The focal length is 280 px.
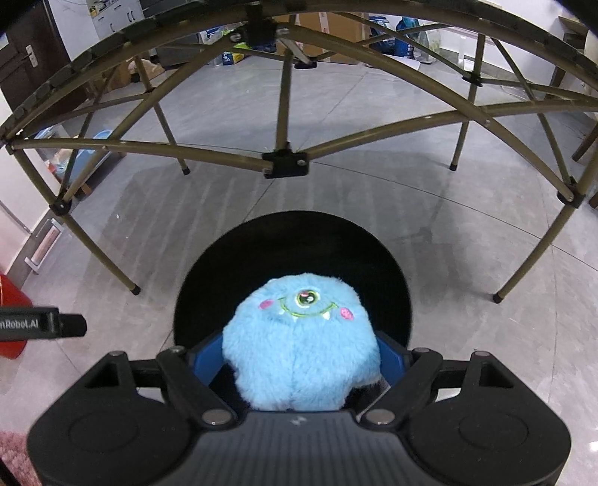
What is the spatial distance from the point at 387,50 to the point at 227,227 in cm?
166.2

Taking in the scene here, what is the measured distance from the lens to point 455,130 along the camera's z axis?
824 mm

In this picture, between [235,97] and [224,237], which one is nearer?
[224,237]

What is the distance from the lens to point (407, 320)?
22.2 cm

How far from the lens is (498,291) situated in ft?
1.575

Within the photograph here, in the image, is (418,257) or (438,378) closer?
(438,378)

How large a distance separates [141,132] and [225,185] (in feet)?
2.563

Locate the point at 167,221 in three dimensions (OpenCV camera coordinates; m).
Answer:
(-0.372, -0.137, 0.703)

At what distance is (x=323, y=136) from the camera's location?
32.83 inches

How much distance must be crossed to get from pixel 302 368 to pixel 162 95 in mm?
272

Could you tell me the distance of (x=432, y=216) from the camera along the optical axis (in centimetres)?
62.3

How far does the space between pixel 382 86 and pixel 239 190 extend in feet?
2.939

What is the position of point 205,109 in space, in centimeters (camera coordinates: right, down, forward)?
(-44.0, -74.3, 107.5)

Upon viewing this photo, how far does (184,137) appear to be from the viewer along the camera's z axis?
946mm

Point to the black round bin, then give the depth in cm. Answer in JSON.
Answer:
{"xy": [295, 239], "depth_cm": 32.8}

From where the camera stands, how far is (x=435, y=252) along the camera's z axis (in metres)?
0.570

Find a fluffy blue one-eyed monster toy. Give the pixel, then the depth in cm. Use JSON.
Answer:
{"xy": [301, 340], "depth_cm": 11.8}

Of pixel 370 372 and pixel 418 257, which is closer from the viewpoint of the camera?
pixel 370 372

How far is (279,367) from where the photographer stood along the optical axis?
0.109 meters
